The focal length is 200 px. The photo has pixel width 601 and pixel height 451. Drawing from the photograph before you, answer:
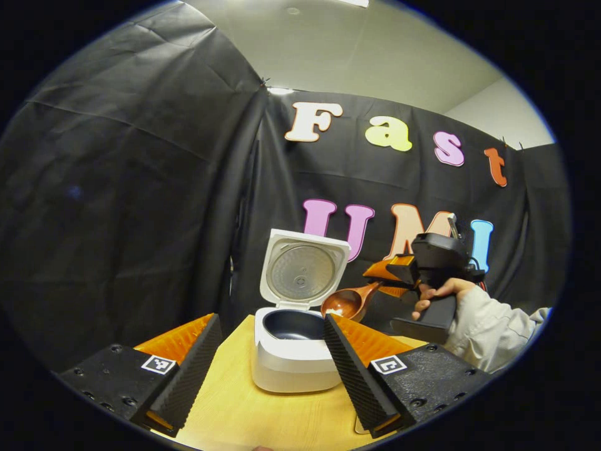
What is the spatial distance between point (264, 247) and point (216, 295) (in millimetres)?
314

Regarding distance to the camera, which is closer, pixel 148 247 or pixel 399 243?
pixel 148 247

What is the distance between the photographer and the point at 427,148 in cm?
76.3

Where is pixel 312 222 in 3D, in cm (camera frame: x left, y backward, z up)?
(-5.1, -86.7, 1.7)

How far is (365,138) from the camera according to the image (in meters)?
0.849

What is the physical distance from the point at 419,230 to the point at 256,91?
1128mm

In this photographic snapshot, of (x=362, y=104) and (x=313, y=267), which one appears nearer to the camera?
(x=313, y=267)

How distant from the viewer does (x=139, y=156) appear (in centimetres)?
29.8

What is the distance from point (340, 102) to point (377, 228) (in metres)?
0.801

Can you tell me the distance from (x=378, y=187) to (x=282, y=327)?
2.348 ft

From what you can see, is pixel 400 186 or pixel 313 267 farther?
pixel 400 186

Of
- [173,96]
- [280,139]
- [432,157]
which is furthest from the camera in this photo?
[280,139]

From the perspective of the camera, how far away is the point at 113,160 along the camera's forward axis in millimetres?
236

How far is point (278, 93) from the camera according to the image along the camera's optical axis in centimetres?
101.8

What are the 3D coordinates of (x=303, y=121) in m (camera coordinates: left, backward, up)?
(-0.038, -0.952, 0.638)

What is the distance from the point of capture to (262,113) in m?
0.942

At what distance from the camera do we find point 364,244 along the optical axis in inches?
31.66

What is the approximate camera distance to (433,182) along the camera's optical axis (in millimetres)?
742

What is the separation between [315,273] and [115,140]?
0.619m

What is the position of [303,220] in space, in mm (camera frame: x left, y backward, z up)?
(-16, -912, 28)

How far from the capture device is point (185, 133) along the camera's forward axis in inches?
16.69

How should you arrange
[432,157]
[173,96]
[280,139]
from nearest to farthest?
[173,96]
[432,157]
[280,139]

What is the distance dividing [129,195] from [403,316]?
109.1 cm
